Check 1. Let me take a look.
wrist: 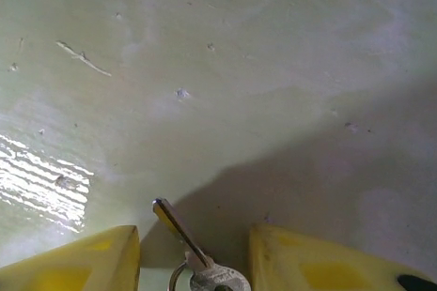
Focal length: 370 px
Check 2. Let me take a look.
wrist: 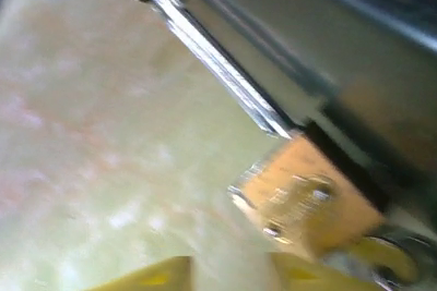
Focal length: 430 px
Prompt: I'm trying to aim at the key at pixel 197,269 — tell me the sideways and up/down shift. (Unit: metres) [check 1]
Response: right: 0.001, then down: 0.005

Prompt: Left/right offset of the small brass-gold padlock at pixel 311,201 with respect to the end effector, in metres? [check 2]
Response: right: 0.018

